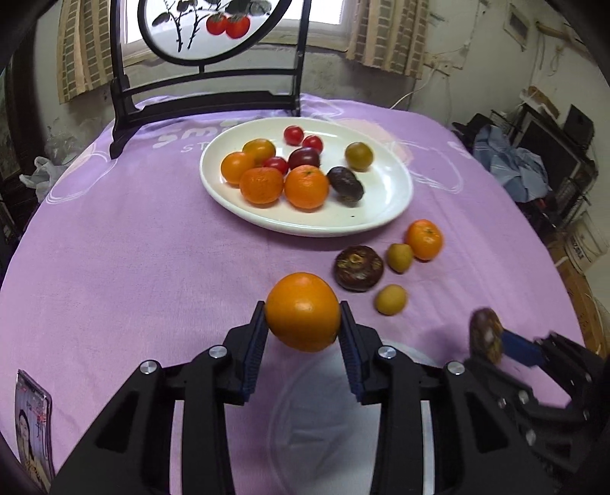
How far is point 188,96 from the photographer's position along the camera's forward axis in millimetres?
327

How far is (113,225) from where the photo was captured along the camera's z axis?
20.3 cm

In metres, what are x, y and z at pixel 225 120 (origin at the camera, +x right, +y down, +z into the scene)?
(-0.142, -0.243, 0.372)

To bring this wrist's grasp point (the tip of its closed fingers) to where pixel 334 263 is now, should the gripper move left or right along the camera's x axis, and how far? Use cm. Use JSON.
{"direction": "right", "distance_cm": 2.8}

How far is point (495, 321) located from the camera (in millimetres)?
103

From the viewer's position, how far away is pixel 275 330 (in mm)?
104

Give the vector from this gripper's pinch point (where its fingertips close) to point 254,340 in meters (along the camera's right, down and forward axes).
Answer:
(-0.019, 0.002, -0.041)

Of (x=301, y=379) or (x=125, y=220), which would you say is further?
(x=125, y=220)

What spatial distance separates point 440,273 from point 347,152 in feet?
0.625

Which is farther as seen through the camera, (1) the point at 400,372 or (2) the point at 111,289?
(2) the point at 111,289

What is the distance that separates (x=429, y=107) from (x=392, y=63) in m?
0.434

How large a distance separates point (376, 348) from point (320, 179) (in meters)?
0.176

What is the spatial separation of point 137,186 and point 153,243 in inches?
4.45

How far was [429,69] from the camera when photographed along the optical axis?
756mm

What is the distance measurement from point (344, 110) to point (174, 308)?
48.4cm

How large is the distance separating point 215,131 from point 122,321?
0.322 metres

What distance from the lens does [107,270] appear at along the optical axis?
172 millimetres

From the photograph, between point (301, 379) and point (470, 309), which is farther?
point (470, 309)

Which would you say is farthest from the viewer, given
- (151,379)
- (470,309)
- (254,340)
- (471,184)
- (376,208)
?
(471,184)

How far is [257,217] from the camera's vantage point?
0.185m

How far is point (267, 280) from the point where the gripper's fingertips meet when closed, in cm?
6.7

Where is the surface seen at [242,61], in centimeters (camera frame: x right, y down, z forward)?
(-24.6, -78.5, 71.5)

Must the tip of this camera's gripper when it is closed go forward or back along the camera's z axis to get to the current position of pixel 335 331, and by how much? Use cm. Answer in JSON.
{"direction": "back", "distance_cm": 2.6}

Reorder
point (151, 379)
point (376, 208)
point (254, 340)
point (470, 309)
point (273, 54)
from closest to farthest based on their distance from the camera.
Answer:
point (151, 379)
point (254, 340)
point (470, 309)
point (376, 208)
point (273, 54)

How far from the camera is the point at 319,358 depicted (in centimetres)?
15.6

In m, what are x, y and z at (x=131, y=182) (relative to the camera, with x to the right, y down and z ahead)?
(-0.233, -0.094, 0.249)

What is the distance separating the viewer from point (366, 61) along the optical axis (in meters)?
0.614
